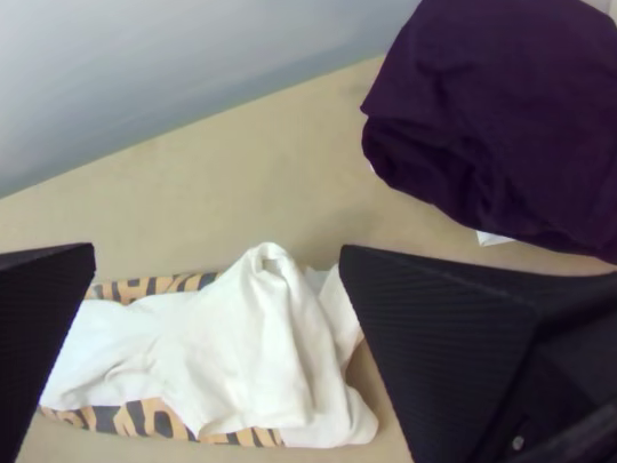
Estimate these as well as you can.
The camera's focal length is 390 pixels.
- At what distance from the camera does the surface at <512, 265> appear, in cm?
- Roughly 33.7 centimetres
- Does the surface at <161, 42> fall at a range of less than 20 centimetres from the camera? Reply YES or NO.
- NO
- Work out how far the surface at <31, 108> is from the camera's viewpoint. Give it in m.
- Roughly 0.565 metres
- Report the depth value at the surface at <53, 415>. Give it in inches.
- Roughly 16.4 inches
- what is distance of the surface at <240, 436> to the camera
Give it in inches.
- Roughly 14.0 inches
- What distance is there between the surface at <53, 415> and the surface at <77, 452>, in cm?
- Roughly 6.7 centimetres
